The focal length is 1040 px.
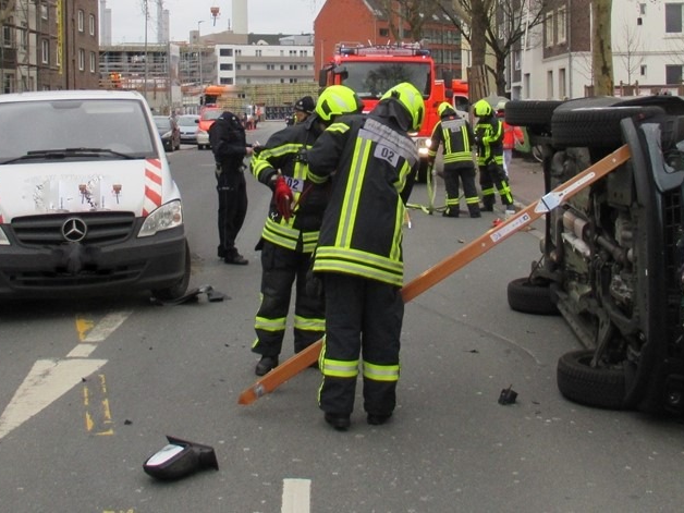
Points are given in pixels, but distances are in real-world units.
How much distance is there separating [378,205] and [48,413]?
7.33 feet

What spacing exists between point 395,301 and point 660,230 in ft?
4.62

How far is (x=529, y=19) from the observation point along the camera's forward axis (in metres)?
55.4

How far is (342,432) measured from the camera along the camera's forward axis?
5.49m

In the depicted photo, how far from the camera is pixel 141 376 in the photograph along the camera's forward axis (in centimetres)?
666

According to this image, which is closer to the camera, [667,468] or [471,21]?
[667,468]

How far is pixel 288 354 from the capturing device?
7277mm

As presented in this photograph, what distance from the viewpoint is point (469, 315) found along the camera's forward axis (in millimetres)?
8704

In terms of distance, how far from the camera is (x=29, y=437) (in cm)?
544

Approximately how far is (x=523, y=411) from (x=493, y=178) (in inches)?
448

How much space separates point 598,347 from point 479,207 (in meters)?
11.9

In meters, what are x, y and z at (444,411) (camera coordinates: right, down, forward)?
(0.59, 0.89, 5.93)

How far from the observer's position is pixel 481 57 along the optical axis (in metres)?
36.6

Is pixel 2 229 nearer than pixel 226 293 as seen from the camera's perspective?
Yes

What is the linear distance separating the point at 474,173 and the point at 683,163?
11480mm

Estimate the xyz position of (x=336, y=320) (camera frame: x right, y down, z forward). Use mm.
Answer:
(-31, 336, 5418)

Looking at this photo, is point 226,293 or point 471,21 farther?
point 471,21

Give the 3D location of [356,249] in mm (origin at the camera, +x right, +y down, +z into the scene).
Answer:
(76, -34, 5324)

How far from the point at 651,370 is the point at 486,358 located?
2063 mm

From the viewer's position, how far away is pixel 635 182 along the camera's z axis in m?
5.08

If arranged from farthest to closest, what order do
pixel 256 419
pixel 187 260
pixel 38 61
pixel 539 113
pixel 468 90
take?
pixel 38 61 > pixel 468 90 > pixel 187 260 > pixel 539 113 > pixel 256 419

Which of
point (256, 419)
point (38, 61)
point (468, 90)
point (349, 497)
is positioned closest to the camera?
point (349, 497)

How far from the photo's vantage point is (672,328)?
503 centimetres
